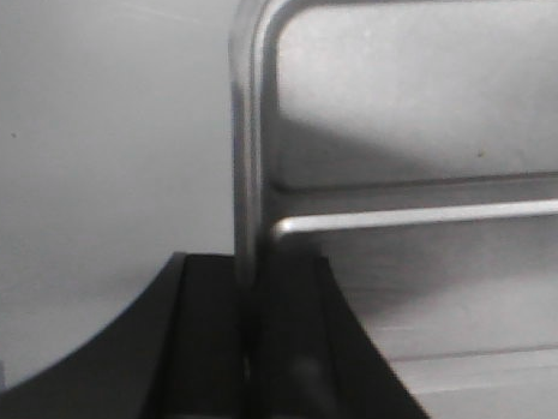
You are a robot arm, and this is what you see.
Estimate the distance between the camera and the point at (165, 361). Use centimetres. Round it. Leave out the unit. 8
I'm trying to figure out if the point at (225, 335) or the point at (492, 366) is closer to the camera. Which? point at (225, 335)
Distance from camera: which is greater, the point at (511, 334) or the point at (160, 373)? point at (511, 334)
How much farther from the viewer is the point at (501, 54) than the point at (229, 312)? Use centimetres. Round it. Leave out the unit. 4
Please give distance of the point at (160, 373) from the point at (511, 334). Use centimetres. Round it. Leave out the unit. 10
